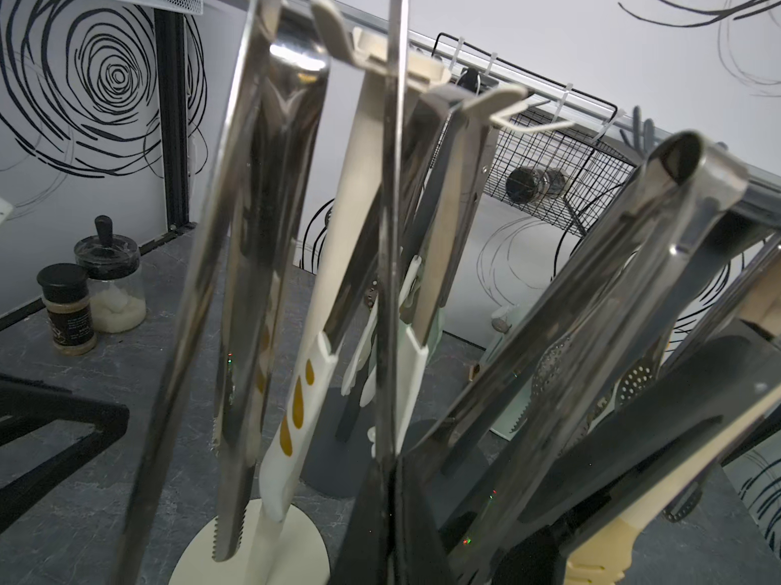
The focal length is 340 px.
**Question:** How long is the small jar at (61, 278) physically in mm? No need to be exact. Tell me briefly.
**Answer:** I'd put the small jar at (61, 278) at 109mm.

**Question:** I want to know how far the small jar at (61, 278) is from the camera. (in mm) No need to be exact. Tell me briefly.
**Answer:** Roughly 371mm from the viewpoint.

